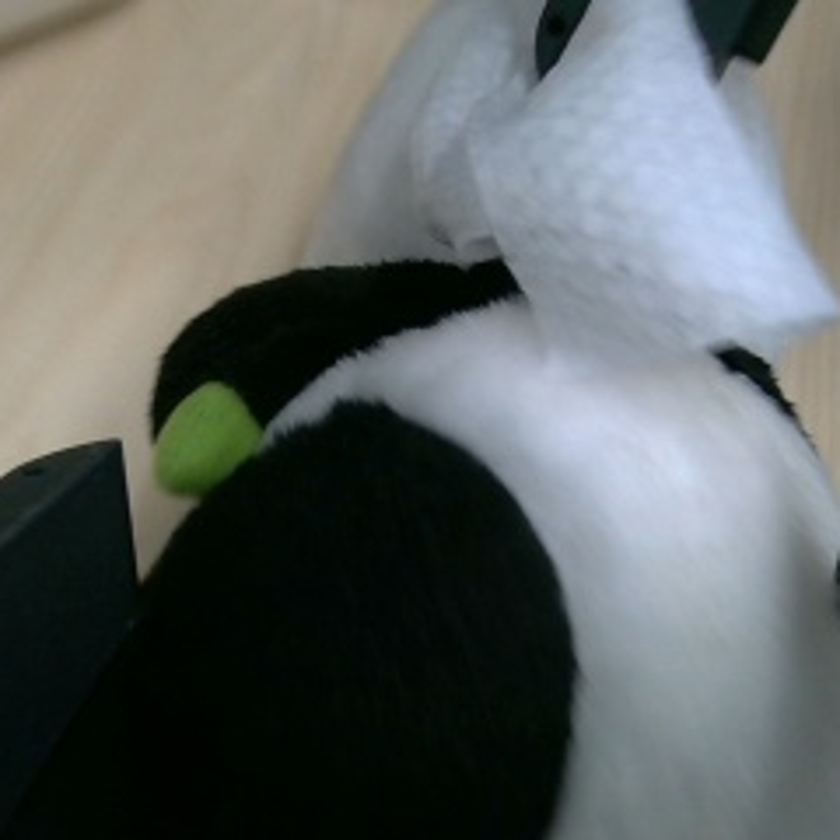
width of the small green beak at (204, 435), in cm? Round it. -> 2 cm
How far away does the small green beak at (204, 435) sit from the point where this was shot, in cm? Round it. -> 11 cm
